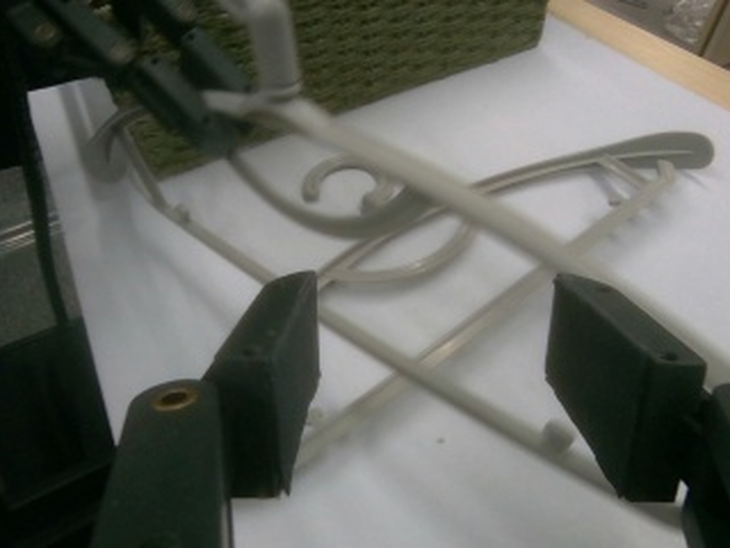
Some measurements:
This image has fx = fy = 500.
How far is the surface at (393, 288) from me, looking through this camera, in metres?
0.302

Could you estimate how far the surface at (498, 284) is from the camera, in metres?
0.298

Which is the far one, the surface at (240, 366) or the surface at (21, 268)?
surface at (21, 268)

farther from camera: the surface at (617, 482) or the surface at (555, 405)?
surface at (555, 405)

